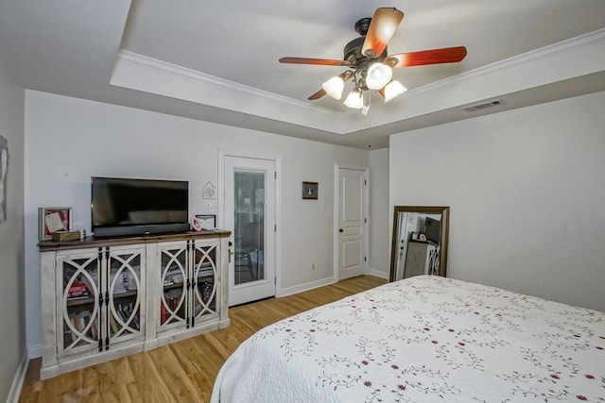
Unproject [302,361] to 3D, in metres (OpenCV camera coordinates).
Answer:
(0.00, 0.66, 1.19)

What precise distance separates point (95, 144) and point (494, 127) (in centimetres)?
410

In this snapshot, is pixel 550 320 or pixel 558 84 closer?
pixel 550 320

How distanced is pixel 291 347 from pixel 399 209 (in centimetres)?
305

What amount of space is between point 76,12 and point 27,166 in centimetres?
169

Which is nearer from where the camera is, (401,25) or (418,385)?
(418,385)

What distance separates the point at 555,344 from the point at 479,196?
7.21 ft

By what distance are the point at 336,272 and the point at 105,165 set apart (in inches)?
138

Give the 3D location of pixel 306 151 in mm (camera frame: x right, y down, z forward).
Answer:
(64, -758, 4352)

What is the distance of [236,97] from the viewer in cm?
298

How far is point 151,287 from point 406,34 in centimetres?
298

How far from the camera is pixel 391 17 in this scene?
1381 millimetres

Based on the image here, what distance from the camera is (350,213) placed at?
16.3 ft

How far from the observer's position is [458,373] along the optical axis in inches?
43.8

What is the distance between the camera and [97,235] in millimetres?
2523

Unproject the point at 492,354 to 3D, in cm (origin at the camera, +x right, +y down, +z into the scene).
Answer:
(83, 67, 126)

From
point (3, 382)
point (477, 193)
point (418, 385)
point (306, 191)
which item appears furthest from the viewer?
point (306, 191)

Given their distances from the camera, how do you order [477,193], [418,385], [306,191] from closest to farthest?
[418,385] → [477,193] → [306,191]

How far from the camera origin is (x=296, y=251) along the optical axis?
4.25m

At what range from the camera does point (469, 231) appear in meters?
3.35

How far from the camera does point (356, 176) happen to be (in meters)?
5.08

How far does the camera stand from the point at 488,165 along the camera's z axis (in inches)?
125
